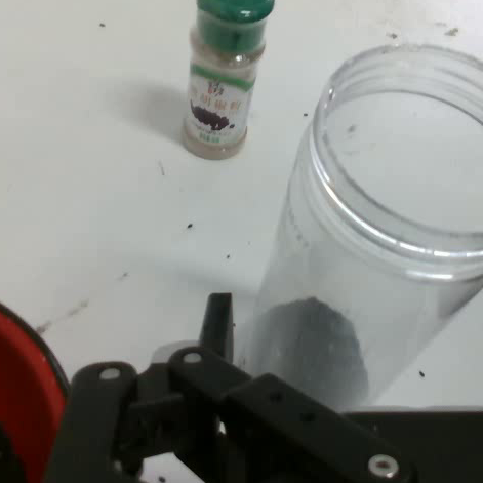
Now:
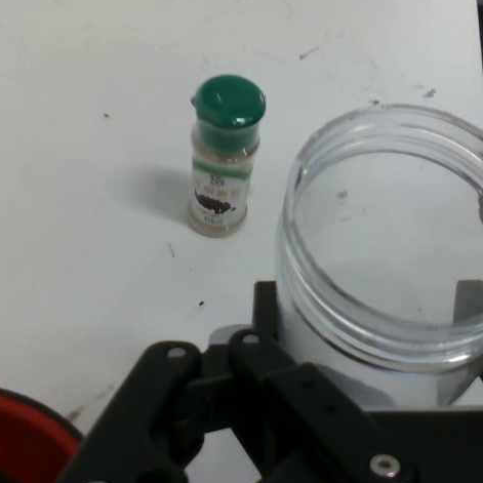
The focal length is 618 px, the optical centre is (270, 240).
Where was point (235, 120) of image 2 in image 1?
[239, 12]
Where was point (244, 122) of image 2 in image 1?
[249, 16]
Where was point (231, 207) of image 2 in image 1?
[229, 124]
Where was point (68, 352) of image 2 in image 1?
[41, 264]
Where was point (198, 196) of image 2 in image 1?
[194, 108]
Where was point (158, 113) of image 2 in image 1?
[158, 27]
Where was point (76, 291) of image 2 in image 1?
[54, 202]
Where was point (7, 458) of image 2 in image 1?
out of view
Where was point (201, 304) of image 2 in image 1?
[190, 226]
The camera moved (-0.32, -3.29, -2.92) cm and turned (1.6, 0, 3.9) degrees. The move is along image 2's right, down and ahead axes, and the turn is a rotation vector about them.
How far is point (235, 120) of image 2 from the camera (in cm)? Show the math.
In image 1: (239, 12)
Lens distortion: small
With the camera's turn undone = (239, 12) rotated by (-1.6, 0, -3.9) degrees = (225, 34)
Parallax in y = 34 − 120 = -86 px
Pixels from centre = 34 − 240 = -206 px
Depth = (focal length × move down − pixels from centre × move ahead) ÷ parallax = (618 × (-3.29) − (-206) × (-2.92)) ÷ (-86) = (-2033.22 − 601.52) ÷ (-86) = -2634.74 ÷ (-86) = 30.6 cm
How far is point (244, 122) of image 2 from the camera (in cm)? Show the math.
In image 1: (249, 16)
Lens distortion: small
With the camera's turn undone = (249, 16) rotated by (-1.6, 0, -3.9) degrees = (235, 37)
Parallax in y = 37 − 122 = -85 px
Pixels from centre = 37 − 240 = -203 px
Depth = (focal length × move down − pixels from centre × move ahead) ÷ parallax = (618 × (-3.29) − (-203) × (-2.92)) ÷ (-85) = (-2033.22 − 592.76) ÷ (-85) = -2625.98 ÷ (-85) = 30.9 cm
